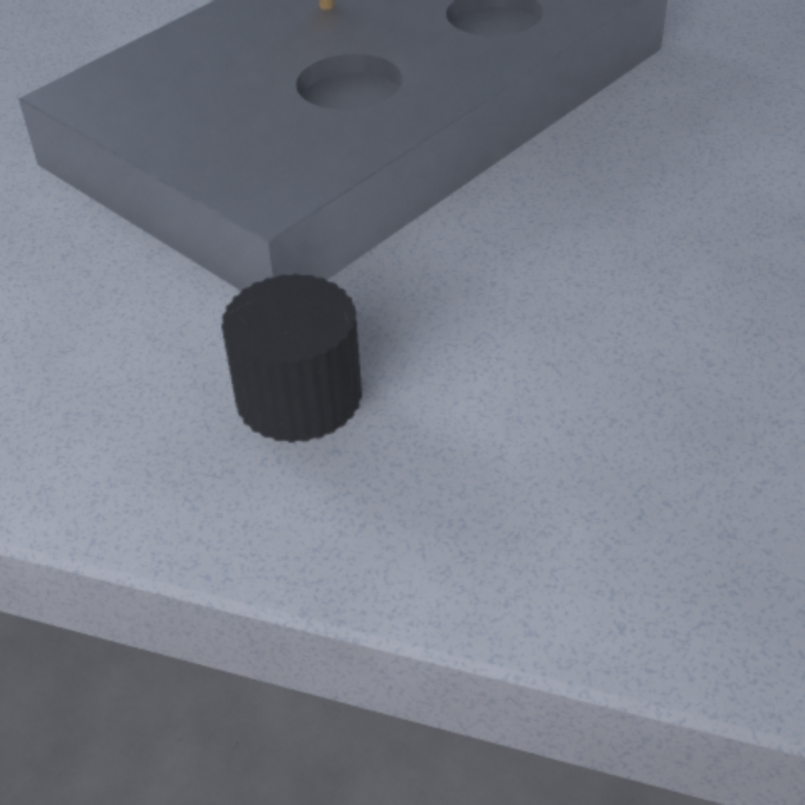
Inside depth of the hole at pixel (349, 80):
0.3 in
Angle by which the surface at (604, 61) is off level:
90°
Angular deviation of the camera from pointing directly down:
45°
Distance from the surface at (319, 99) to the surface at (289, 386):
5.1 in
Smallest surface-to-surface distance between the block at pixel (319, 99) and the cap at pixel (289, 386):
0.7 in
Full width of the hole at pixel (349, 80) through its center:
1.3 in
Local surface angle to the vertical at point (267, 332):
90°
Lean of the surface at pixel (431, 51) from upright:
90°
